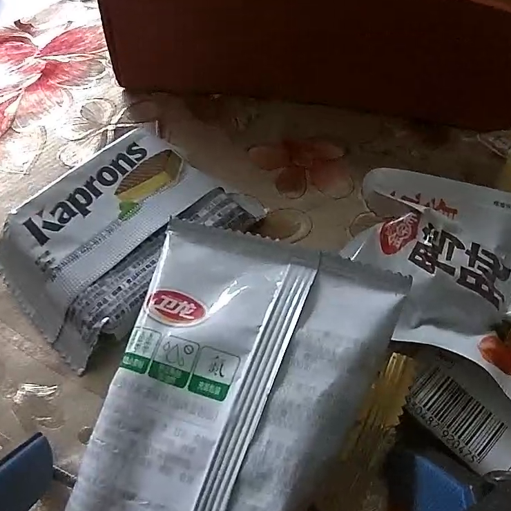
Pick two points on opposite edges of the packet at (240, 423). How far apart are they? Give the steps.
Actual size: about 5.9 cm
Edges: (114, 377), (332, 458)
Size in the image = sqrt((332 - 114)^2 + (458 - 377)^2) = 233 px
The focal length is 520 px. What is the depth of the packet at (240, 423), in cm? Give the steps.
Distance from the camera = focal length * actual size / size in the image = 520 * 5.9 / 233 = 13.2 cm
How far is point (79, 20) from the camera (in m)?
0.240
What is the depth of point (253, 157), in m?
0.194
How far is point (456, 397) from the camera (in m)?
0.131
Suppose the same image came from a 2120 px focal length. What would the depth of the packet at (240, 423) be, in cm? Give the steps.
Distance from the camera = focal length * actual size / size in the image = 2120 * 5.9 / 233 = 53.7 cm
